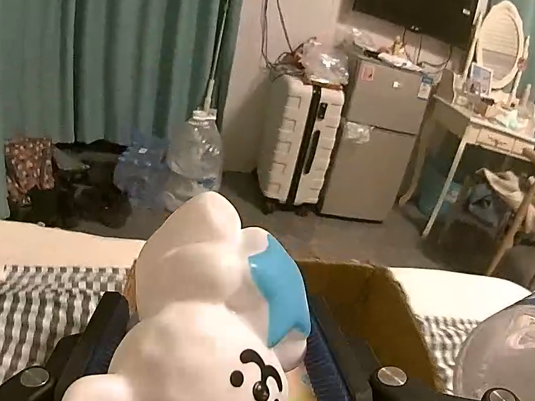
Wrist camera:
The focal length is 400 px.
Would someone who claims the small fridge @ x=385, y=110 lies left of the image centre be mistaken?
yes
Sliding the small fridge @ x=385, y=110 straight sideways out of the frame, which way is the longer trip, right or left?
left
